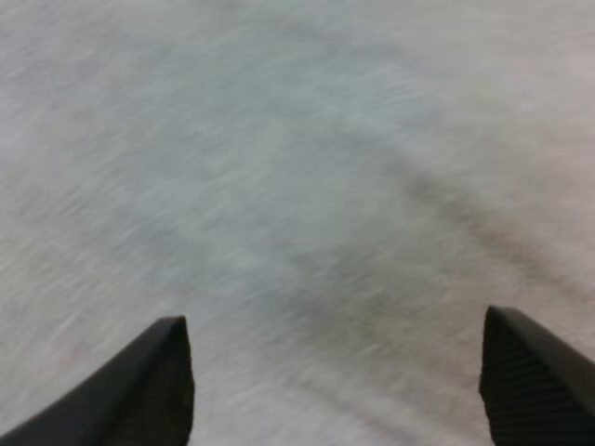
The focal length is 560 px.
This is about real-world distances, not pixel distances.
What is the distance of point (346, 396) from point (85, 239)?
18.1 cm

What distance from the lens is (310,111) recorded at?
1.145 ft

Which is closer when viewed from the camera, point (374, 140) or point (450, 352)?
point (450, 352)

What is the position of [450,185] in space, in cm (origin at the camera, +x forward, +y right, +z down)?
(33.3, 8.6, -2.7)

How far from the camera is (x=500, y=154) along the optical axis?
0.333 meters

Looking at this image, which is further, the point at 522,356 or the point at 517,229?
the point at 517,229

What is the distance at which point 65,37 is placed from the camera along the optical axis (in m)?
0.373

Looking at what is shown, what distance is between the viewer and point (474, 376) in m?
0.312

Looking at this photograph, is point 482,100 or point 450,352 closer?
point 450,352

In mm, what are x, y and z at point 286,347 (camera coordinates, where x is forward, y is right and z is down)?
(324, -10, 66)

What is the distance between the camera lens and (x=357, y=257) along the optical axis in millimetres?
330

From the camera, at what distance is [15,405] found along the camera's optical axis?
1.084ft

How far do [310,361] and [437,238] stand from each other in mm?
102

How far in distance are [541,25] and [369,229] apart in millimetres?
163

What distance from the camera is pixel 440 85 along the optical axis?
34.5 centimetres

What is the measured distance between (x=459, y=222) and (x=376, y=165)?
0.059m

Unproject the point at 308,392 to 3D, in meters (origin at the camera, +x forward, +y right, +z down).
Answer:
(0.318, 0.002, 0.090)

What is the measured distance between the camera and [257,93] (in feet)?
1.162

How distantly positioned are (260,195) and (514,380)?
0.826ft

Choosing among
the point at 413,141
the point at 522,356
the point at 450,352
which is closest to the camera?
the point at 522,356

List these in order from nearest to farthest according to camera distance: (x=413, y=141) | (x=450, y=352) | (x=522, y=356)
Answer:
(x=522, y=356), (x=450, y=352), (x=413, y=141)

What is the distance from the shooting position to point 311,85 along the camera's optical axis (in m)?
0.352

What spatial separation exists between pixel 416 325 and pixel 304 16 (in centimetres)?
20.4
